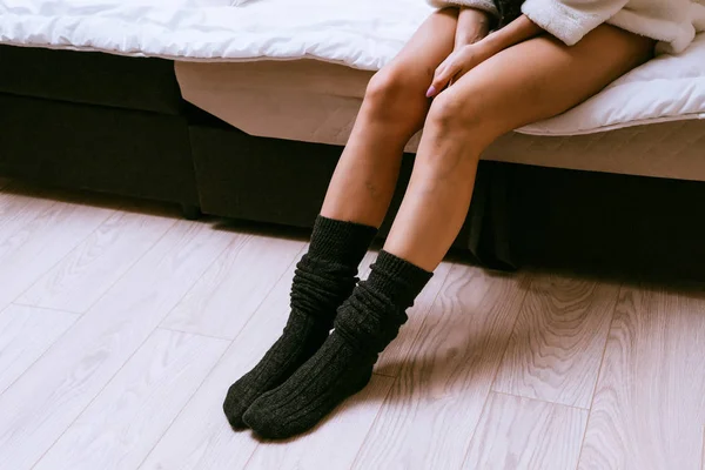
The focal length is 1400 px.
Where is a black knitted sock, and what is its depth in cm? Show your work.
Position in the image: (306, 308)
Edges: (235, 428), (357, 223)
Span in pixels = sqrt((357 - 235)^2 + (428 - 223)^2) = 239 px
Physical span ≈ 39.0 cm
Depth = focal length * physical span / span in pixels = 1400 * 39.0 / 239 = 228.5 cm
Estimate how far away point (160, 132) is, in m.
2.732
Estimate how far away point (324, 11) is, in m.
2.600
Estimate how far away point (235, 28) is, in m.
2.567
